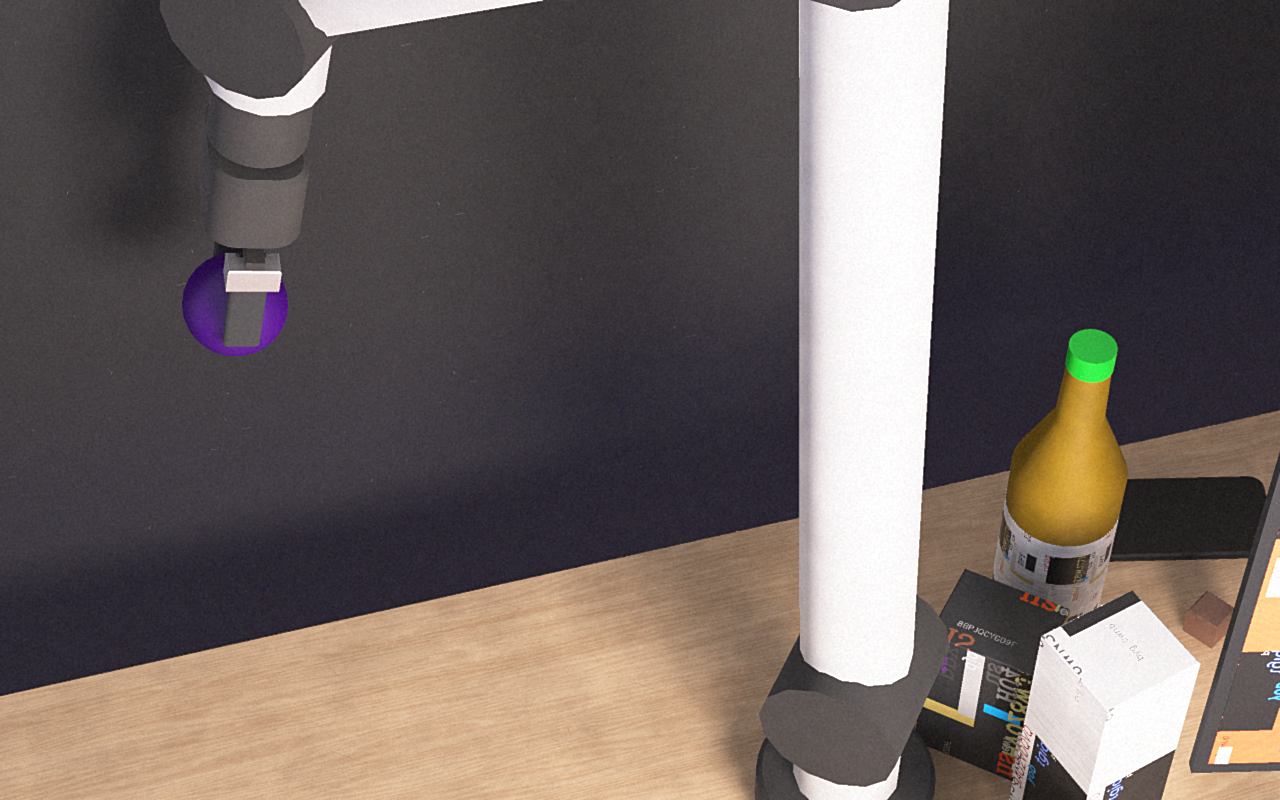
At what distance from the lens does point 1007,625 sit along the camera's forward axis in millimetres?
1562

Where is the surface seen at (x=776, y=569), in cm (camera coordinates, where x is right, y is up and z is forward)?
(10.0, -12.4, 175.1)

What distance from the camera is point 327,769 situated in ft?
5.363

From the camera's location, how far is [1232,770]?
1.503 m

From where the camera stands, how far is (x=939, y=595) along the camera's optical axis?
1734 millimetres

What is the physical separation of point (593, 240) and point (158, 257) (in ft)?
1.039

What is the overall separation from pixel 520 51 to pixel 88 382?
401 mm

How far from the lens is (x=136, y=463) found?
1786mm

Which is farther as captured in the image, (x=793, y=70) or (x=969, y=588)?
(x=793, y=70)

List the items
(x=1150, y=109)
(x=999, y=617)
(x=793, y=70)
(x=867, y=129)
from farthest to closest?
(x=1150, y=109)
(x=793, y=70)
(x=999, y=617)
(x=867, y=129)

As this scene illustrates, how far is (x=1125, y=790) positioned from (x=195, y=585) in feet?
2.543

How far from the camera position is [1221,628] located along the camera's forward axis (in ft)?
5.542

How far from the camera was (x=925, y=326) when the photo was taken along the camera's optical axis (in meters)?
1.263

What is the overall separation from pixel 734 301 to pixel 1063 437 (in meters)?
0.383

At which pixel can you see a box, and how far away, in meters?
[986,672], 1.556 meters

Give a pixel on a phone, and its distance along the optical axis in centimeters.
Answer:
[1188, 518], 177.1 centimeters

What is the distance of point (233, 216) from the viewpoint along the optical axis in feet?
4.614

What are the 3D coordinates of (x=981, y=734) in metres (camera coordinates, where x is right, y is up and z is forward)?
(0.230, -0.225, 1.605)

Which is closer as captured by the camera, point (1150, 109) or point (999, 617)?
point (999, 617)
